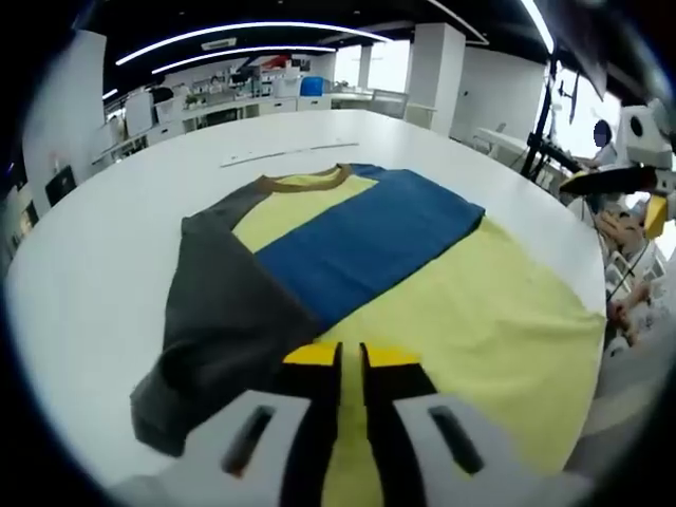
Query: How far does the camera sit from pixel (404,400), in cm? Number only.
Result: 5.9
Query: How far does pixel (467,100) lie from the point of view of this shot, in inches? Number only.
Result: 130.1
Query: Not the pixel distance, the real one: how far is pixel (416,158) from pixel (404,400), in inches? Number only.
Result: 17.4
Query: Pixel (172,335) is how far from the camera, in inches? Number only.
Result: 4.4
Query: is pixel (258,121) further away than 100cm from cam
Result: No
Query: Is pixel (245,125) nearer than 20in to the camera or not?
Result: No
